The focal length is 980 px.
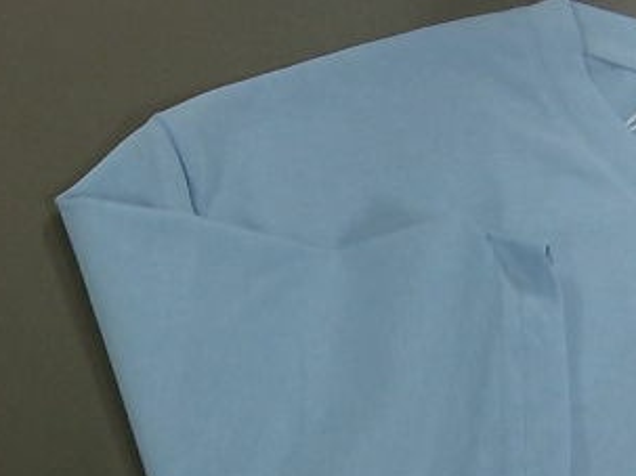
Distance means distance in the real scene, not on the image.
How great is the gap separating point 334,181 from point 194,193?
4.8 cm

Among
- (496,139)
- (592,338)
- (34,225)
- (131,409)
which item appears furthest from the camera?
(496,139)

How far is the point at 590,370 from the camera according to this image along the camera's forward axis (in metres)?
0.325

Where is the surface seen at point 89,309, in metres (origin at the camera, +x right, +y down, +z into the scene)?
(-0.072, 0.022, 0.301)

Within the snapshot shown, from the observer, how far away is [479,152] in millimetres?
352

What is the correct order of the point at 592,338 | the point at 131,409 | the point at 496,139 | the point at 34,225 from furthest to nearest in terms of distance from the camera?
the point at 496,139
the point at 592,338
the point at 34,225
the point at 131,409

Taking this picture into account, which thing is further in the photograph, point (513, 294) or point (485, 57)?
point (485, 57)

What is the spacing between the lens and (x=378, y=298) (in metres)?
0.321

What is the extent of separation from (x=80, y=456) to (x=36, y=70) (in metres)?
0.136

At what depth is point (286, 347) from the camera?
1.007 ft

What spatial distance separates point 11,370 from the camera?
0.942ft

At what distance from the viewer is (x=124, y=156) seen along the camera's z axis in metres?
0.319

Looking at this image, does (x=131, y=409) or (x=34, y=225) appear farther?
(x=34, y=225)

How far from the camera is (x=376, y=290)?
32.2cm

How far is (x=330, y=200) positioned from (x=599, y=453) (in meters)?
0.117

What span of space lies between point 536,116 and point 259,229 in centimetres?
11.2

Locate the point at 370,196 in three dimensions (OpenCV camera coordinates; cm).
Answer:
(1.7, -1.4, 33.7)

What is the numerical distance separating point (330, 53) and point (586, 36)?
0.322ft

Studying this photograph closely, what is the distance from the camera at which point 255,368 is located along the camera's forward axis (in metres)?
0.302

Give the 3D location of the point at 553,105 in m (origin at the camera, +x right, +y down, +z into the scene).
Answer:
(0.083, -0.047, 0.366)

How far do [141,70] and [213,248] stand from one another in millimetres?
73

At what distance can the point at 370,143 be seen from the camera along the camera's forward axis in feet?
1.134
